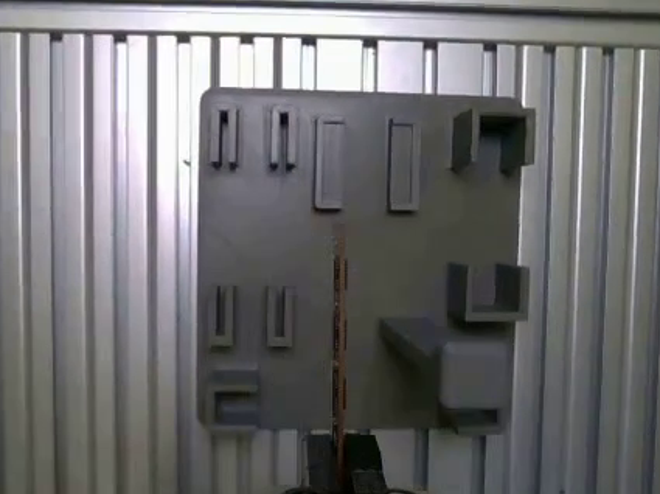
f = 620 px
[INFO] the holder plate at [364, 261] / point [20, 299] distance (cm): 22.0
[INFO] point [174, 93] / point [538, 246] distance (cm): 25.7
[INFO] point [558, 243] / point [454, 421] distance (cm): 13.8
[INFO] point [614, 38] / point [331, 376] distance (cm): 29.0
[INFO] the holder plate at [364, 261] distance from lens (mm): 394
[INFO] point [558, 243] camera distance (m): 0.417
